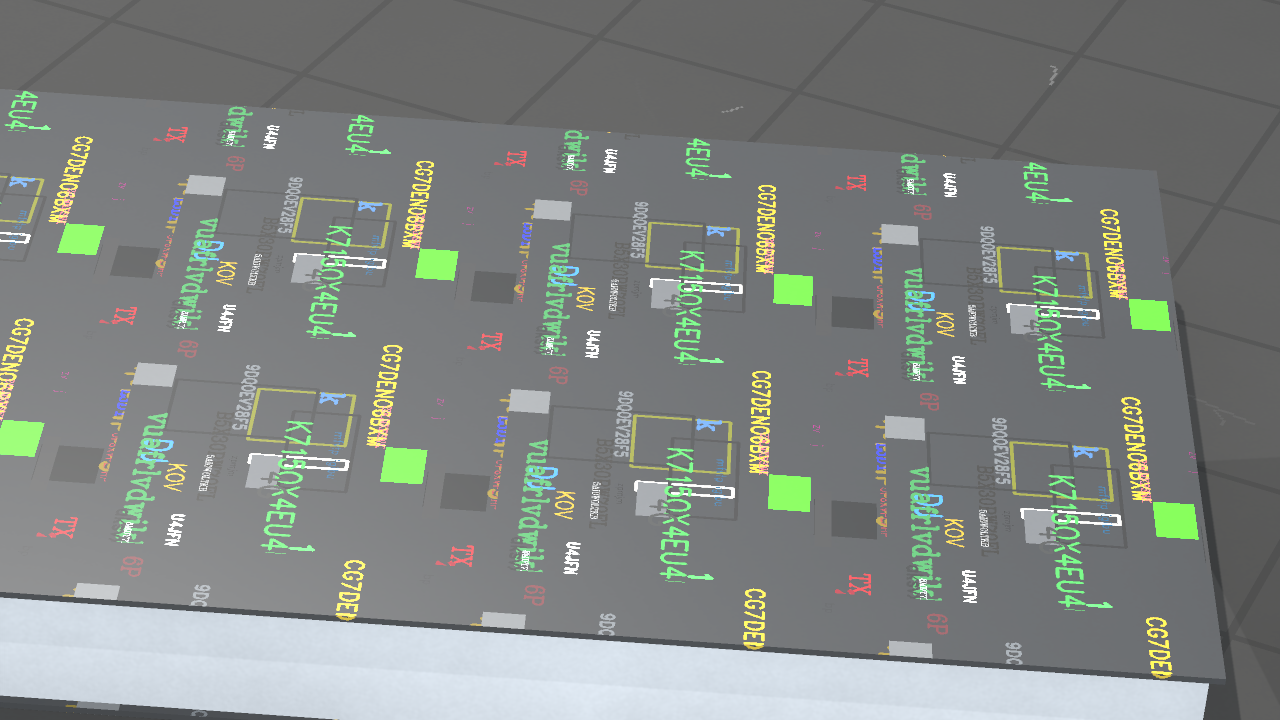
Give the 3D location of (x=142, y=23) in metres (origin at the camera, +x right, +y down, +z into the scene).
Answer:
(-0.094, -0.064, 0.742)

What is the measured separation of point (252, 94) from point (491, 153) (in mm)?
73

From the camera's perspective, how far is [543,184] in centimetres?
66.0

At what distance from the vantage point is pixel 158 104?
0.675 m

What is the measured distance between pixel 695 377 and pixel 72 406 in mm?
96

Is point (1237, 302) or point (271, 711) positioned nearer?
point (271, 711)

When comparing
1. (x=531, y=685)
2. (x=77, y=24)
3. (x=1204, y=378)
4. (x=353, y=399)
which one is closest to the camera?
(x=531, y=685)

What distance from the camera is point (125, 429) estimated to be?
0.591 metres

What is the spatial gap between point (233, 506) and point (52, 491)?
27 mm

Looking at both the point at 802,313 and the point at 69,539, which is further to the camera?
the point at 802,313

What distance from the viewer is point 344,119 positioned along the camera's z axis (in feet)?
2.212

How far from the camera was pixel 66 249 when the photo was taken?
634mm

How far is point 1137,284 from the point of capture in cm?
64.3

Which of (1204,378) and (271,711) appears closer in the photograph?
(271,711)

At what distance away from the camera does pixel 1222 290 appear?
26.91 inches

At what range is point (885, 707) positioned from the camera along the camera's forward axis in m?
0.562

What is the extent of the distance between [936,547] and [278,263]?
4.88 inches

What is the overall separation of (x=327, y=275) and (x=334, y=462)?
5.3cm

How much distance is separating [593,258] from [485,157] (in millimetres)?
36

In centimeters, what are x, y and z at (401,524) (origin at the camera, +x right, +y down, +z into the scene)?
(-3.5, 2.4, 57.5)

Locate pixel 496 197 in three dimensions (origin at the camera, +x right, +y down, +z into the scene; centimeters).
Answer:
(-2.4, -2.7, 65.5)

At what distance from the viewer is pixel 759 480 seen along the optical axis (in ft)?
1.935

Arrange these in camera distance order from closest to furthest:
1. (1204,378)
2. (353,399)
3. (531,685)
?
(531,685)
(353,399)
(1204,378)
